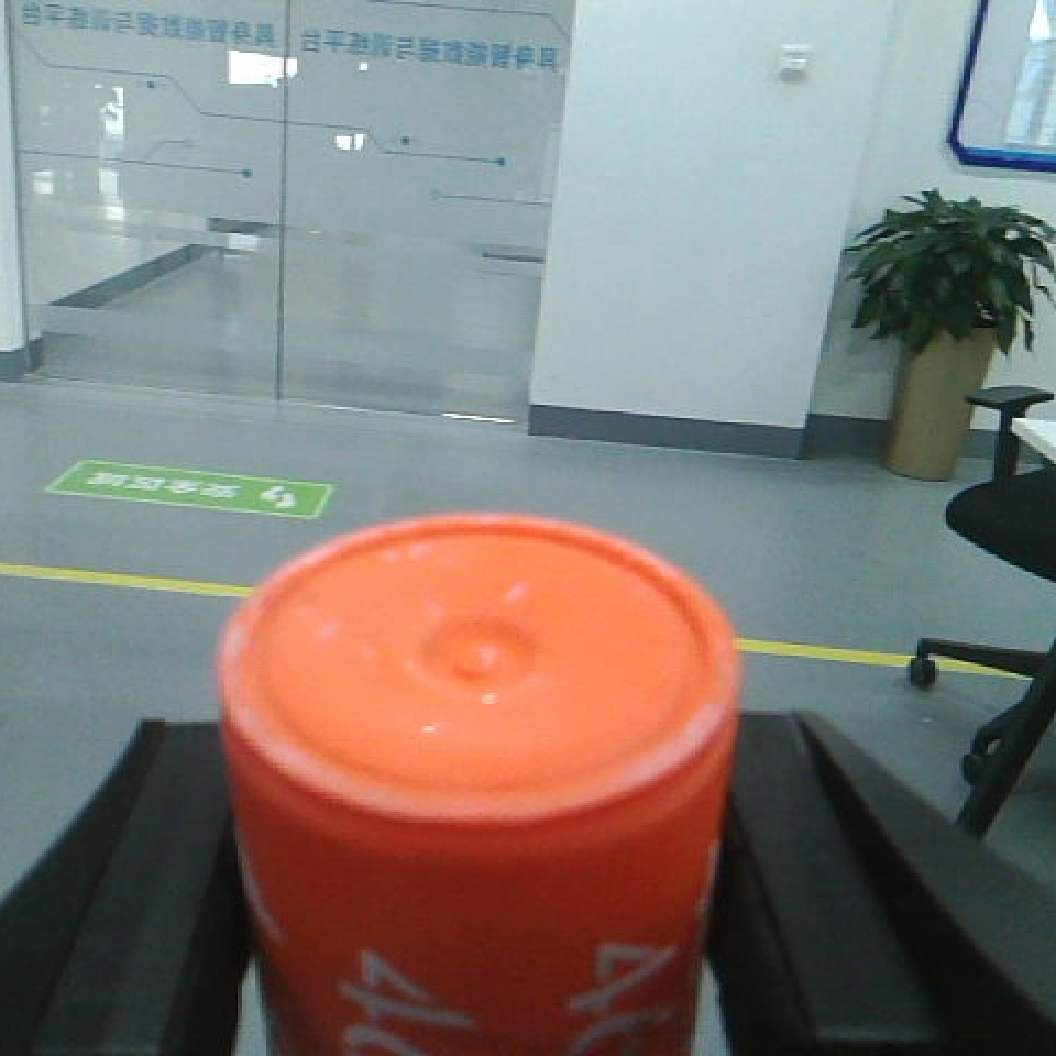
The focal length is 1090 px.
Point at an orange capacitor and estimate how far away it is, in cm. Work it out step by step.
Position in the image: (480, 771)
Opposite edges: (229, 785), (729, 785)
Size in the image = 729 - 229 = 500 px
Physical size ≈ 3.8 cm
Depth = focal length · physical size / size in the image = 1090 · 3.8 / 500 = 8.3 cm
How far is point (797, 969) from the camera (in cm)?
7.6
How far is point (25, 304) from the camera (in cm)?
393.3
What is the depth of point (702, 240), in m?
3.715
